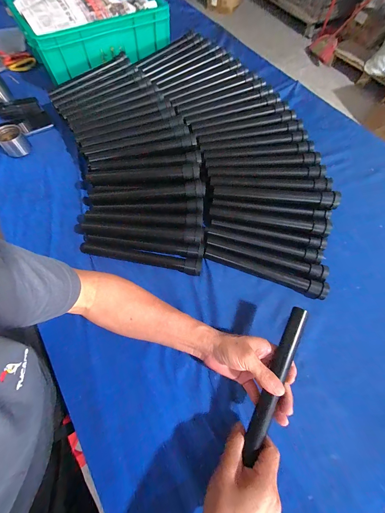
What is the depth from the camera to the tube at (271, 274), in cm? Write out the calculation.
Opposite edges: (205, 254), (328, 294)
Physical span parallel to the image plane ≈ 26.2 cm
Apparent span = √((328 − 205)² + (294 − 254)²) = 129 px
Focal length ≈ 210 px
Distance from the camera = focal length × physical span ÷ apparent span = 210 × 26.2 ÷ 129 = 42.7 cm
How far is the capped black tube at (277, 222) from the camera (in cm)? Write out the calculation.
Opposite edges: (209, 213), (330, 229)
Physical span parallel to the image plane ≈ 25.9 cm
Apparent span = √((330 − 209)² + (229 − 213)²) = 122 px
Distance from the camera = focal length × physical span ÷ apparent span = 210 × 25.9 ÷ 122 = 44.6 cm
